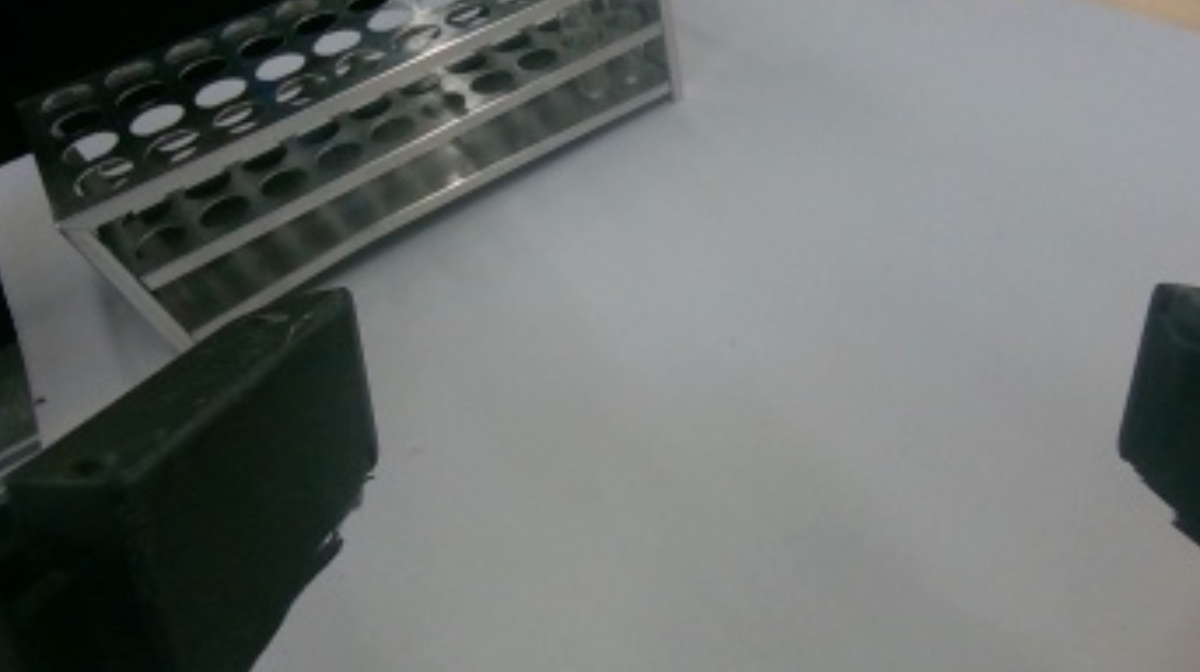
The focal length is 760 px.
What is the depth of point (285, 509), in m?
0.07
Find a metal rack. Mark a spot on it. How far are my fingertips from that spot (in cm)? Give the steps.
Where the fingertips would meet: pixel (751, 362), depth ≈ 11.2 cm
Metal rack: pixel (243, 152), depth ≈ 26.4 cm
Forward = object depth - fingertip depth = 26.4 - 11.2 = 15.2 cm
Right of the fingertips ≈ -16.5 cm
Down from the fingertips ≈ -6.4 cm
Distance = √(forward² + right² + down²) = √(15.2² + (-16.5)² + (-6.4)²) = 23.3 cm
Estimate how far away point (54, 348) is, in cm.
30.9
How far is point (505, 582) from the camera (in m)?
0.22
